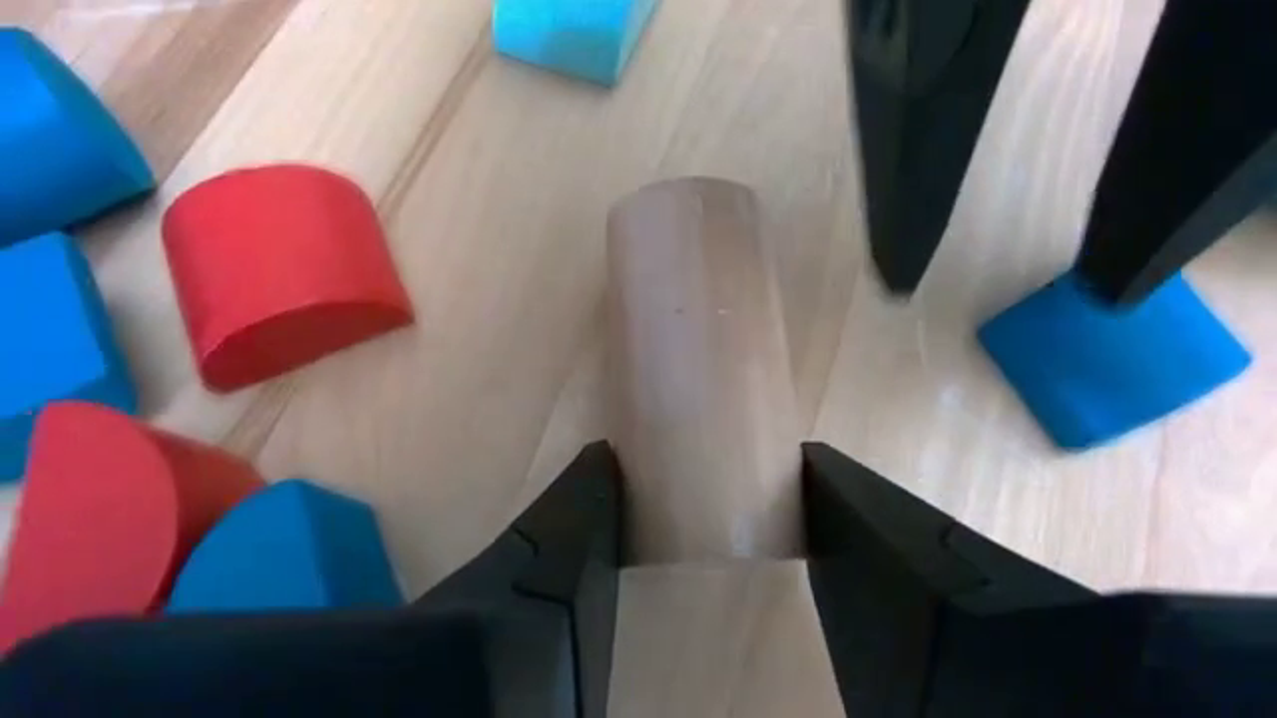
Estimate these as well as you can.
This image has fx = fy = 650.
What is the 3D position of the plain wood cylinder relative to the camera, given as x, y, z in centimetres with axes x right, y down, z forward?
=> (0.9, 0.7, 9.4)
